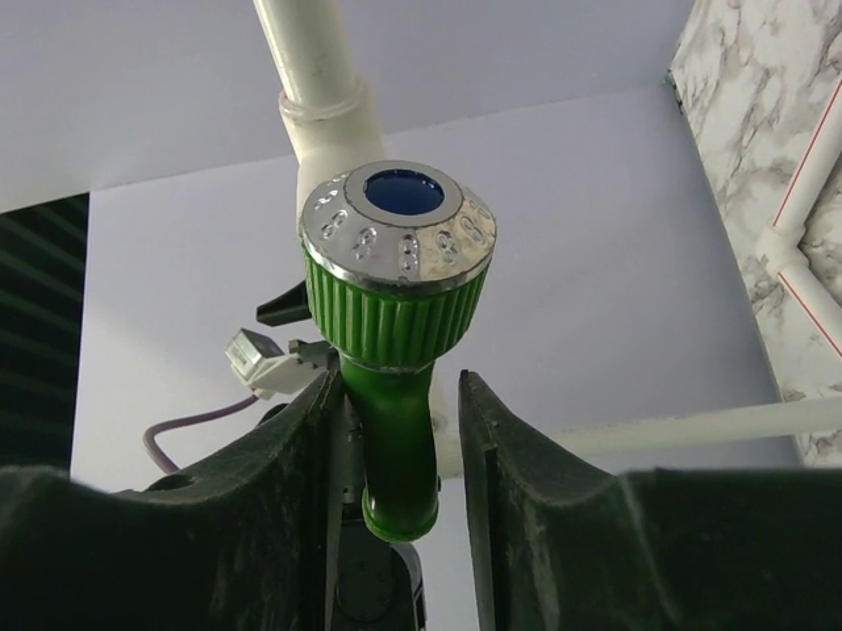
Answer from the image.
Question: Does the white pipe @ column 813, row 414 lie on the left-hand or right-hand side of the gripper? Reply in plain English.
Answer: Right, that's it.

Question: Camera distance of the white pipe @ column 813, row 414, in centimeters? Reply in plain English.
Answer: 39.0 cm or so.

